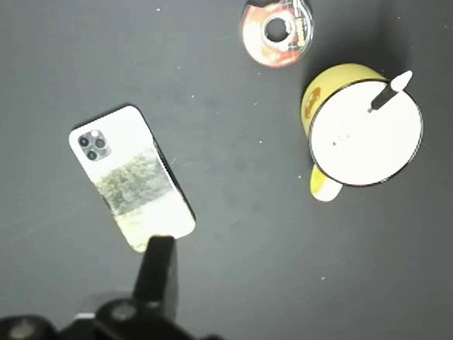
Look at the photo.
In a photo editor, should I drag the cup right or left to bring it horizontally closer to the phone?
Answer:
left
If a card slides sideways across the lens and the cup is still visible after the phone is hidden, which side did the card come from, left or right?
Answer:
left
